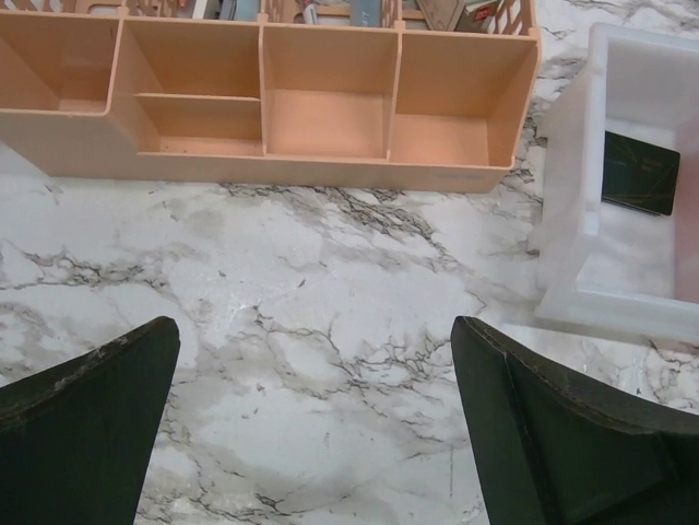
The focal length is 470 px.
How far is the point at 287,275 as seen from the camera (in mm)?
327

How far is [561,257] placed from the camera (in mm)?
285

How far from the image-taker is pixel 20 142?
0.285 metres

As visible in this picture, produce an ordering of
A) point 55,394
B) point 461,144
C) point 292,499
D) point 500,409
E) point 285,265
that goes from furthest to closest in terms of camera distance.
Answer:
point 461,144
point 285,265
point 292,499
point 500,409
point 55,394

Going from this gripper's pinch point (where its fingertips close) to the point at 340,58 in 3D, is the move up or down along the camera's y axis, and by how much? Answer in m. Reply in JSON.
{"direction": "up", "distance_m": 0.148}

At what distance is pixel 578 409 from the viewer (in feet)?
0.252

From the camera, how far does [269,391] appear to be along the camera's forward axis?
12.13 inches

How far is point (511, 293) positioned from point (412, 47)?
6.91 inches

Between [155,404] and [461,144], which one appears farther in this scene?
[461,144]

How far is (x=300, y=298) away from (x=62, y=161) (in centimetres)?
18.3

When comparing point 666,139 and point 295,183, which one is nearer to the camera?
point 295,183

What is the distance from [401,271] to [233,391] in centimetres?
13.9

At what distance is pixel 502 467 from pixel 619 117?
350mm

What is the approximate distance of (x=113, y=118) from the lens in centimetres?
25.9

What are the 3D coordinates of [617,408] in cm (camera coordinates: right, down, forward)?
(4.4, 2.4, 7.7)

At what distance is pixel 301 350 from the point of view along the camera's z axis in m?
0.315

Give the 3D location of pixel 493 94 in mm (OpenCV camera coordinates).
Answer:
(100, -117, 331)

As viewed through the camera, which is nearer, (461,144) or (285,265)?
(285,265)

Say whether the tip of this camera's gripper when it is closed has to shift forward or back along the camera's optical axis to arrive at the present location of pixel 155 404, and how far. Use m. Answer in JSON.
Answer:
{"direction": "back", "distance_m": 0.021}

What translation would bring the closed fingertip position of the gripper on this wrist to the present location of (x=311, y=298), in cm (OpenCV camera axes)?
(-1.6, 0.4, 17.5)

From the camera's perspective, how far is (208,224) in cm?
33.2

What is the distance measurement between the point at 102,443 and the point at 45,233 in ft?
0.928

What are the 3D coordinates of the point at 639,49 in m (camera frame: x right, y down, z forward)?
(0.182, -0.133, 0.298)

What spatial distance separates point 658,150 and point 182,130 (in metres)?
0.349

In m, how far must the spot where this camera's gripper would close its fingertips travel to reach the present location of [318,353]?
0.172

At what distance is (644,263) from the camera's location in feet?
1.125

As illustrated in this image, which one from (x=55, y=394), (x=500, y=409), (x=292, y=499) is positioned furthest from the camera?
(x=292, y=499)
